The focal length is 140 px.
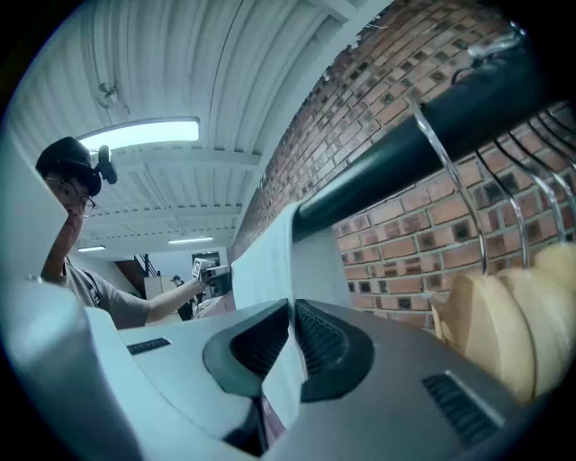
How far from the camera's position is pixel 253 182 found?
1.706 metres

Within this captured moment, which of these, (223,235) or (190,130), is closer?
(190,130)

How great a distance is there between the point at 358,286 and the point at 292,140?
3.149 feet

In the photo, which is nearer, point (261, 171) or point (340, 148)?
point (340, 148)

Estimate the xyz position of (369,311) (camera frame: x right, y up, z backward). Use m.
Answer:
(0.303, -0.304, -0.447)

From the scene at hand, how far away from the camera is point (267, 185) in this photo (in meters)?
1.265

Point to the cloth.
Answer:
(261,260)

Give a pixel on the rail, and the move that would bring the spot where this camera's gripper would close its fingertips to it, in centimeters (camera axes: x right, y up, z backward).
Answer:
(406, 152), offset (5.1, 8.4, 6.8)

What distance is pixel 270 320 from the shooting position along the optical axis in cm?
8.2

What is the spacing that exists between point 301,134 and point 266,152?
62.7cm

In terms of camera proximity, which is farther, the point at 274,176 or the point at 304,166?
the point at 274,176

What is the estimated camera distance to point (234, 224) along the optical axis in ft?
12.393

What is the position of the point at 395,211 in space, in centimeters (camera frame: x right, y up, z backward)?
(32.6, 7.0, -36.4)

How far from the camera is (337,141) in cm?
52.2

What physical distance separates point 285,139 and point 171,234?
404.3 centimetres

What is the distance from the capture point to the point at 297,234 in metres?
0.123

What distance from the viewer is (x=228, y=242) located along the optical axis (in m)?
4.232

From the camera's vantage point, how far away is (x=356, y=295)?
1.650ft

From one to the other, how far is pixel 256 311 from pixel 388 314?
1.720 ft
